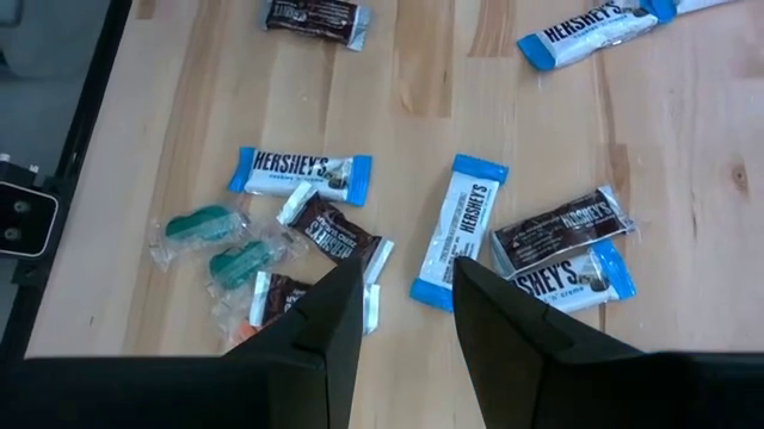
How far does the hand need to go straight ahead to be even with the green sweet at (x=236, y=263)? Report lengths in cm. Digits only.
11.7
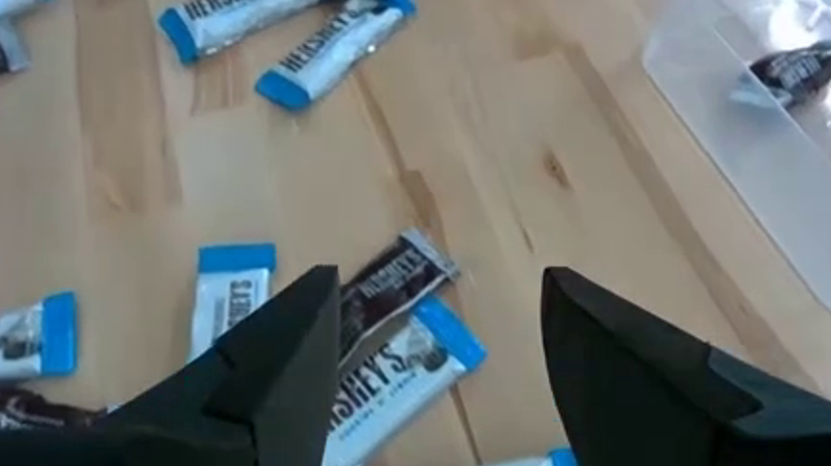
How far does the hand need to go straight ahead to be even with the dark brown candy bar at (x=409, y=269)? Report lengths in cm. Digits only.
14.0
